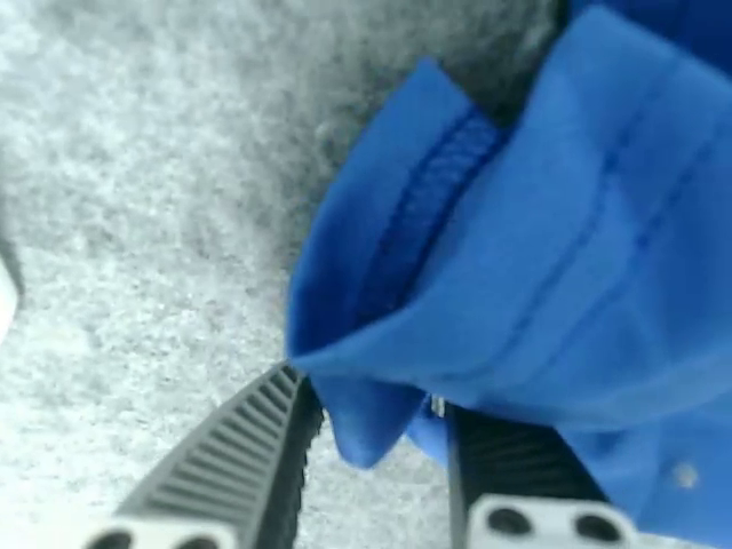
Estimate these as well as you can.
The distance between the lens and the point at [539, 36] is 8 cm.
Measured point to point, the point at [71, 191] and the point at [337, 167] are 5 cm apart.
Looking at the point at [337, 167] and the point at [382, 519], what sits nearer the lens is the point at [337, 167].
